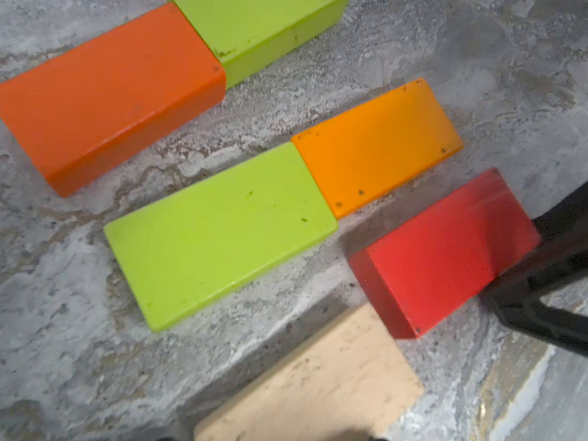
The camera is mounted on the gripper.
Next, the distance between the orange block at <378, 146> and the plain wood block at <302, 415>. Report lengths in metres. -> 0.078 metres
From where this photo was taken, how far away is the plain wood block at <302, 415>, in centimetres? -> The depth is 9.0 centimetres.
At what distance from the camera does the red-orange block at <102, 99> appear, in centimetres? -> That's 9.6 centimetres.
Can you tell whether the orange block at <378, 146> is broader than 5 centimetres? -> no
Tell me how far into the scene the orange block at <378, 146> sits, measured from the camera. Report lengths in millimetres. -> About 112 millimetres from the camera.
